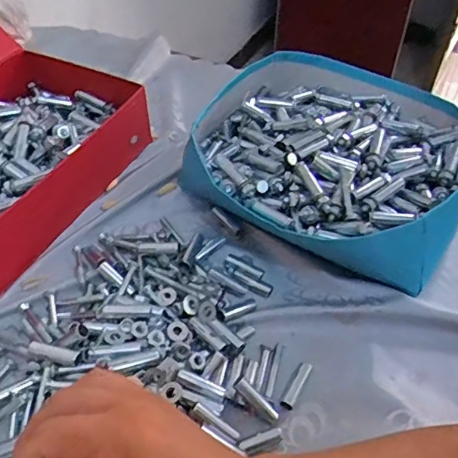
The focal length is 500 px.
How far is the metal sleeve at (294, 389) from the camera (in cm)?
39.9
